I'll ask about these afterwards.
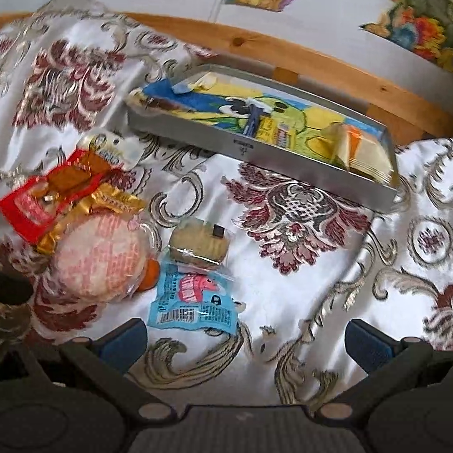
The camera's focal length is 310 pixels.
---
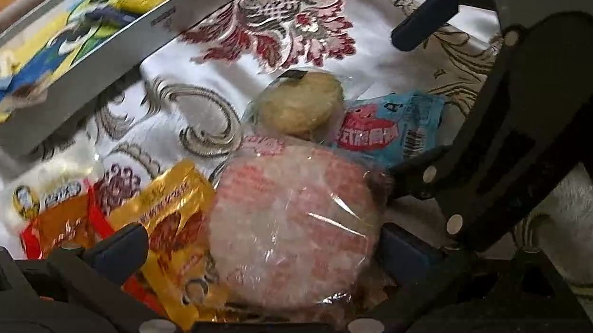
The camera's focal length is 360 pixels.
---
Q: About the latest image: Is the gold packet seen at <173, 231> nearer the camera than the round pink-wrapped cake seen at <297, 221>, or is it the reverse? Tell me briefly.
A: The round pink-wrapped cake, I think.
